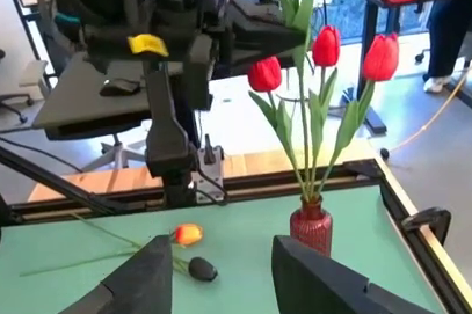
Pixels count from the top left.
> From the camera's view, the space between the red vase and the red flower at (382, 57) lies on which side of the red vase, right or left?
right
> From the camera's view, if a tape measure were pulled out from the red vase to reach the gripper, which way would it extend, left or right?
left
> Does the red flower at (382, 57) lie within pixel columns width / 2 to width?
yes
